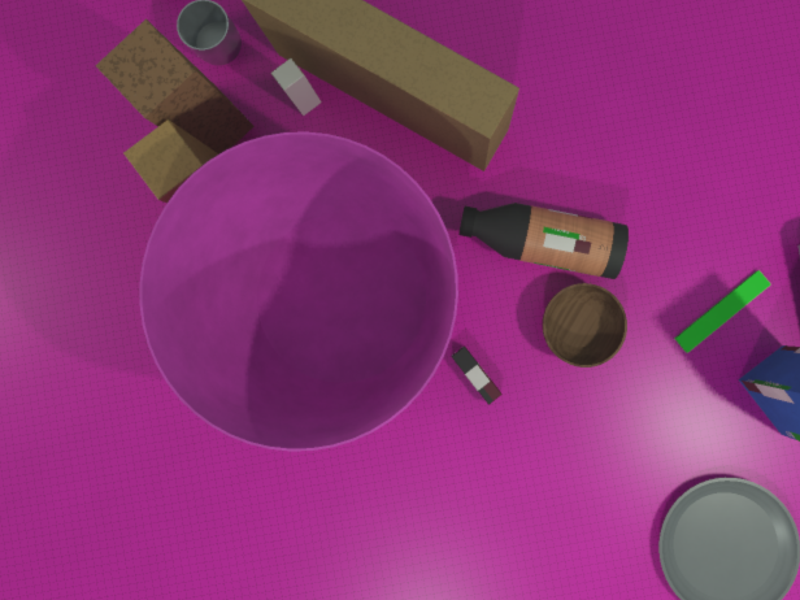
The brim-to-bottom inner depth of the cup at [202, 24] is 4 centimetres.
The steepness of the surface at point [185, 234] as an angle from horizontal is 87 degrees.
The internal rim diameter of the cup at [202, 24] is 5 centimetres.
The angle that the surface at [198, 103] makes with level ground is 90 degrees.
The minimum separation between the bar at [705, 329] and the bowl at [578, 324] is 6 centimetres.
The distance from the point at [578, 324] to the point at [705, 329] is 13 centimetres.
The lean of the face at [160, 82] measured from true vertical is 90 degrees.
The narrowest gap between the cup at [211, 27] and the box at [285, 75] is 7 centimetres.
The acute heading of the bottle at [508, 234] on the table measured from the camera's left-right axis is 12 degrees.
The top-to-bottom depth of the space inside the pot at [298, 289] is 17 centimetres.
